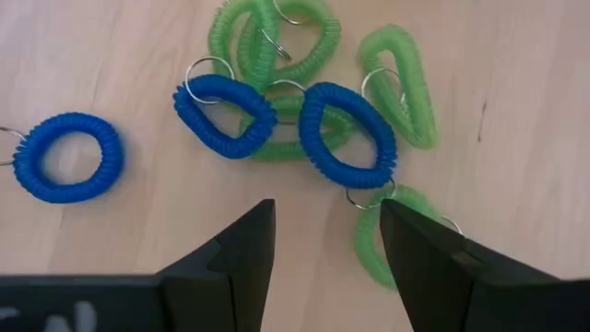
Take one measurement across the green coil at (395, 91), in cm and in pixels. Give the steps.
Actual span ~ 2.8 cm
Opposite edges: (373, 99), (425, 81)
Span in pixels = sqrt((425 - 373)**2 + (99 - 81)**2) = 55 px
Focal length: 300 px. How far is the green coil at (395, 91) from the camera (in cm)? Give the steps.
Depth = focal length * actual span / span in pixels = 300 * 2.8 / 55 = 15.3 cm
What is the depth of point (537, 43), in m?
0.160
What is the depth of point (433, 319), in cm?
6.7
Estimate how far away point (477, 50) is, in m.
0.160
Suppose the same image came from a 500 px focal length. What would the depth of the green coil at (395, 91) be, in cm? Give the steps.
Depth = focal length * actual span / span in pixels = 500 * 2.8 / 55 = 25.5 cm
